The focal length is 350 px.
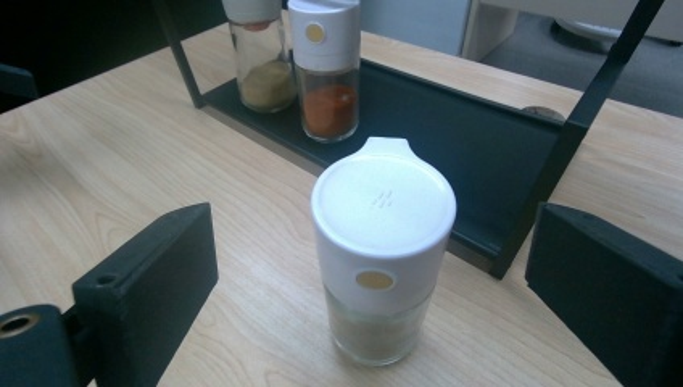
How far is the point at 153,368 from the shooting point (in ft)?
0.220

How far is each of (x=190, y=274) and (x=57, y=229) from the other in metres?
0.348

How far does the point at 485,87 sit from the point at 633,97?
161.4 centimetres

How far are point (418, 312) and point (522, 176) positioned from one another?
0.738 feet

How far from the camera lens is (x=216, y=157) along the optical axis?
39.8 centimetres

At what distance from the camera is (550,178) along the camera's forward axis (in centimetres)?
18.6

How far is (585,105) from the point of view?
186mm

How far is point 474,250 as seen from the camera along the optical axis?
0.934ft

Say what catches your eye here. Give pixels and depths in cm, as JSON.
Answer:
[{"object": "rack", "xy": [484, 162], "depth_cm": 36.2}]

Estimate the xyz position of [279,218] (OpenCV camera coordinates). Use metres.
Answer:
(-0.058, 0.023, 0.334)

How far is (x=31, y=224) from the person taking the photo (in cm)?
33.9

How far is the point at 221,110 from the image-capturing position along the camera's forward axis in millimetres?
449

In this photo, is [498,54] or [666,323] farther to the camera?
[498,54]

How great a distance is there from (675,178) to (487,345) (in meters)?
0.278

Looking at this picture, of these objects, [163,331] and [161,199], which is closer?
[163,331]

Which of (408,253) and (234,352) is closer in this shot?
(408,253)

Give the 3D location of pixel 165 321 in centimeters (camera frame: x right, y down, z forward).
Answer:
(-3.6, 2.6, 7.0)

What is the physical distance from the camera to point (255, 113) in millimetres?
433
